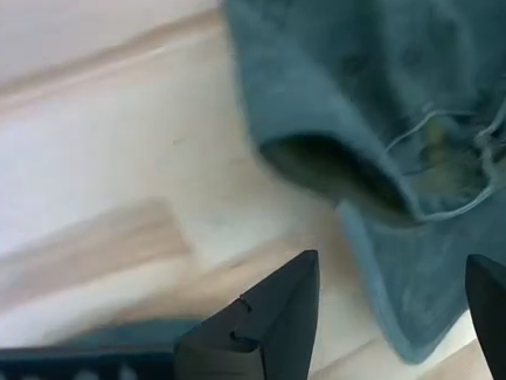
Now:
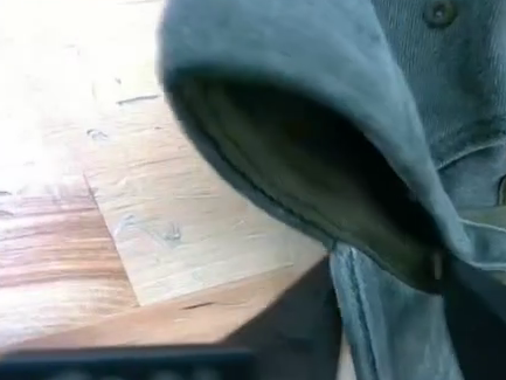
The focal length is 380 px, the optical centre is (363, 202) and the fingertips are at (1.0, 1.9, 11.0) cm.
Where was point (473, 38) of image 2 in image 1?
[378, 74]
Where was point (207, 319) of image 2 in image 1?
[245, 272]
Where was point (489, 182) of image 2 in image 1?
[413, 156]
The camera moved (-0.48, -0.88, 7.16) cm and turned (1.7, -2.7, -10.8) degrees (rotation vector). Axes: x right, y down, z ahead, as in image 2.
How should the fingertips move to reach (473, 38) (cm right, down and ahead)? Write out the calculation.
In image 1: (378, 74)
Lens distortion: small
With the camera's turn undone = (378, 74) rotated by (-1.7, 2.7, 10.8) degrees = (418, 93)
Shift in x = 418 − 473 = -55 px
Pixels from centre = 418 − 363 = 55 px
Depth = (focal length × move right − pixels from centre × move ahead) ÷ shift = (380 × (-0.48) − 55 × 7.16) ÷ (-55) = (-182.4 − 393.8) ÷ (-55) = -576.2 ÷ (-55) = 10.5 cm
Right of the camera = (x − centre x) × depth ÷ focal length = (473 − 363) × 10.5 ÷ 380 = 3.0 cm
Down from the camera = (y − centre y) × depth ÷ focal length = (38 − 202) × 10.5 ÷ 380 = -4.5 cm
Offset = (right, down, depth) − fingertips = (3.0, -4.5, 10.5) − (1.0, 1.9, 11.0) = (2.0, -6.4, -0.5) cm
Between the fingers? no
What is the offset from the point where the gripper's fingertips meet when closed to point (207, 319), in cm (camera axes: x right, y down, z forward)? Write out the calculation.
In image 1: (245, 272)
Lens distortion: small
With the camera's turn undone = (245, 272) rotated by (-1.7, 2.7, 10.8) degrees = (252, 261)
Shift in y = 261 − 319 = -58 px
Pixels from centre = 261 − 202 = 59 px
Depth = (focal length × move down − pixels from centre × move ahead) ÷ shift = (380 × (-0.88) − 59 × 7.16) ÷ (-58) = (-334.4 − 422.44) ÷ (-58) = -756.84 ÷ (-58) = 13.0 cm
Right of the camera = (x − centre x) × depth ÷ focal length = (207 − 363) × 13.0 ÷ 380 = -5.3 cm
Down from the camera = (y − centre y) × depth ÷ focal length = (319 − 202) × 13.0 ÷ 380 = 4.0 cm
Offset = (right, down, depth) − fingertips = (-5.3, 4.0, 13.0) − (1.0, 1.9, 11.0) = (-6.3, 2.1, 2.0) cm
Between the fingers? no
